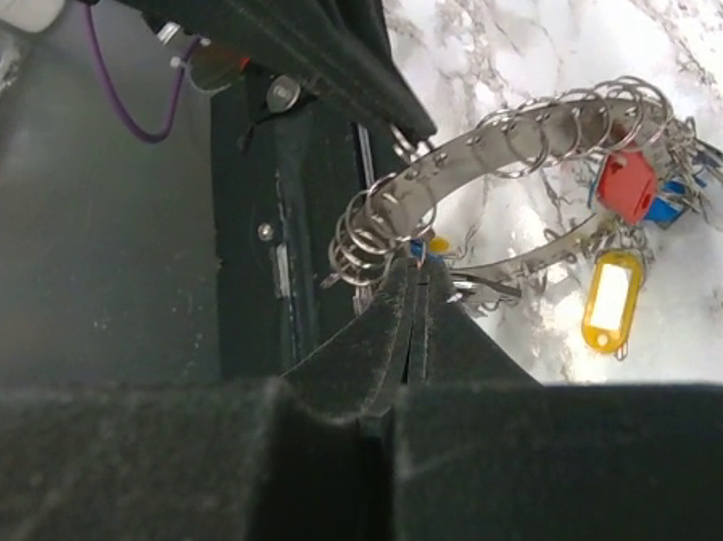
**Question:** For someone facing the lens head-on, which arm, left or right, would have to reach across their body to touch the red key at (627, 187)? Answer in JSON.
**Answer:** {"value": "right"}

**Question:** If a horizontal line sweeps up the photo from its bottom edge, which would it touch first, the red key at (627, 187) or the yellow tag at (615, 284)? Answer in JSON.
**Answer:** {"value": "the yellow tag"}

